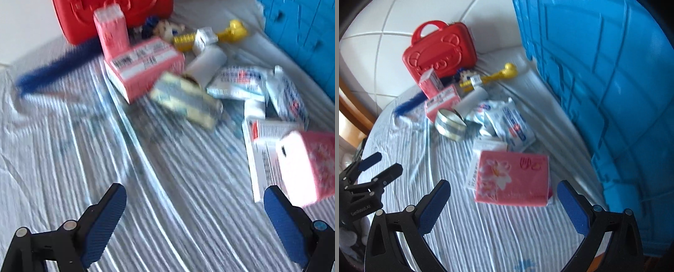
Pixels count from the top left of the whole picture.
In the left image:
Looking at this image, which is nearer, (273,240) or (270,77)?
(273,240)

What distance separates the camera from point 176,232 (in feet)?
0.654

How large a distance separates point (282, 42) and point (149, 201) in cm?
41.4

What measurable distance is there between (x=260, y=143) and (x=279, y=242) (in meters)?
0.133

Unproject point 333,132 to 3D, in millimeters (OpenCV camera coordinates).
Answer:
(284, -4, 235)

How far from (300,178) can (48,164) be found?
34.2 cm

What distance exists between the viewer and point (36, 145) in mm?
274

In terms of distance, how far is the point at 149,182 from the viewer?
0.233m

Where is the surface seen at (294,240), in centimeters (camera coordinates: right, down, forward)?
(5.4, 4.8, 6.0)

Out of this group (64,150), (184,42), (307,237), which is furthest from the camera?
(184,42)

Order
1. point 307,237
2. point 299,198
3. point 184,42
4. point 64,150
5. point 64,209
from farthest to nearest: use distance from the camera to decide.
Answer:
point 184,42 → point 64,150 → point 64,209 → point 299,198 → point 307,237

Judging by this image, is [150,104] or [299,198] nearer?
[299,198]

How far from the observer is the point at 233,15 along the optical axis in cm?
46.3

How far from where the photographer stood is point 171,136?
10.41 inches

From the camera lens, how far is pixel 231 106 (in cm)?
28.2

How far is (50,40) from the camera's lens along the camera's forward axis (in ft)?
1.577

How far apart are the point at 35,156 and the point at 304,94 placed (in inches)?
19.31

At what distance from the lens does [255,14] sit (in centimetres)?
47.2

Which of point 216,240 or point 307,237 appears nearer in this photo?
point 307,237

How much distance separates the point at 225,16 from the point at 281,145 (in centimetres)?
44.1

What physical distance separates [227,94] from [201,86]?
42mm

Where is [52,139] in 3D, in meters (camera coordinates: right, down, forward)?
(-0.195, 0.006, 0.278)

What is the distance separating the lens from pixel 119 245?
0.194 meters
